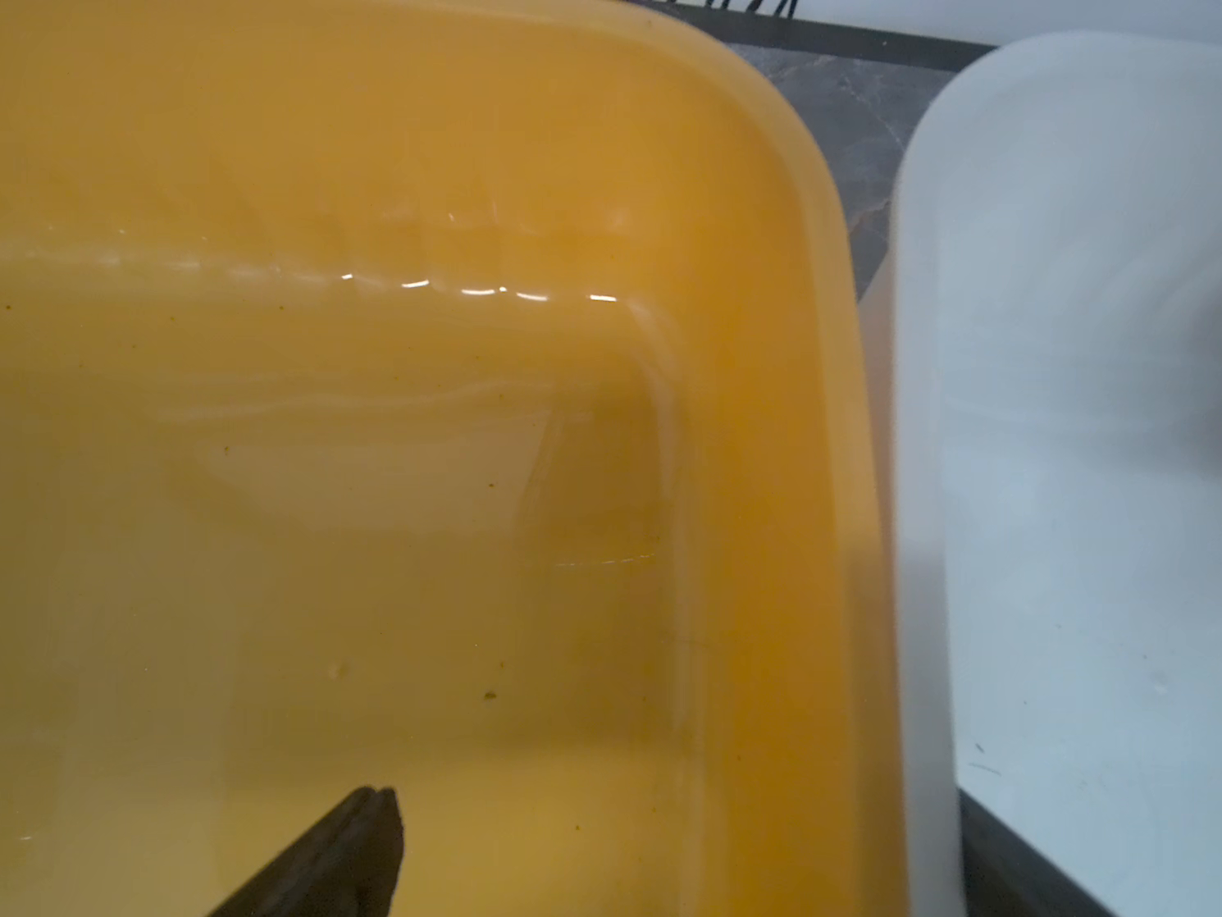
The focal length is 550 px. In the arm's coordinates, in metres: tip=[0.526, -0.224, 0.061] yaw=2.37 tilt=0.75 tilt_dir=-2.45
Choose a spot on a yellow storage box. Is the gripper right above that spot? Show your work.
Yellow storage box: at (295, 512)
Where the gripper would land: (631, 760)
Gap right in the picture ≈ -0.091 m
Gap up in the picture ≈ 0.059 m
Picture right, in the arm's axes = (cos(yaw), sin(yaw)) = (cos(2.37), sin(2.37)) = (-0.717, 0.697)
Picture up, in the arm's axes = (-sin(yaw), cos(yaw)) = (-0.697, -0.717)
Move = gap right · picture right + gap up · picture up = -0.091 · (-0.717, 0.697) + 0.059 · (-0.697, -0.717) = (0.024, -0.106) m
Target = tip + move = (0.526, -0.224) + (0.024, -0.106) = (0.550, -0.330) m
Length of the move = √(0.024² + (-0.106)²) = 0.109 m
Lined up (within 0.02 m)? 0.109 ≥ 0.02, so no
